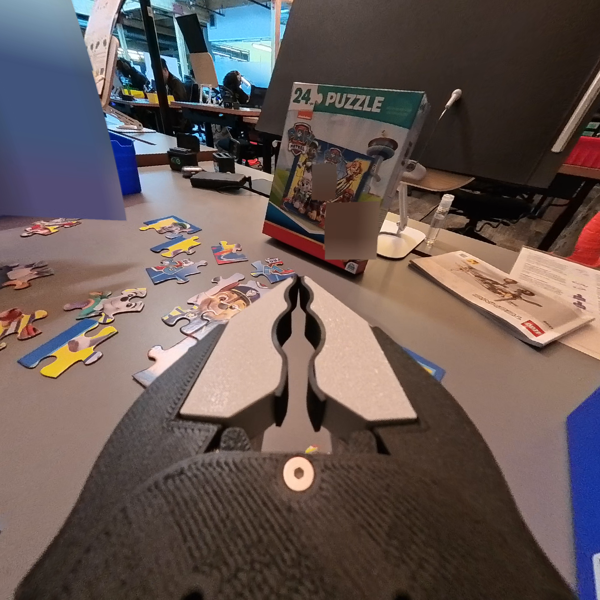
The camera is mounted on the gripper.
From the camera, the booklet near 500,302 is more distant than the point at 532,396 by 102 millimetres.
The distance between the lens and the point at 66,479 is 155 millimetres.
The point at 362,62 and the point at 554,154 differ in depth, and the closer of them is the point at 554,154.
From the booklet near 500,302 to the point at 305,583 it is 398 millimetres.
The depth of the point at 314,33 is 406 millimetres.
Relative to the camera, the point at 580,454 is deeper than the point at 305,583 by 140 millimetres.
The point at 362,62 and the point at 554,154 are 278 millimetres apart.
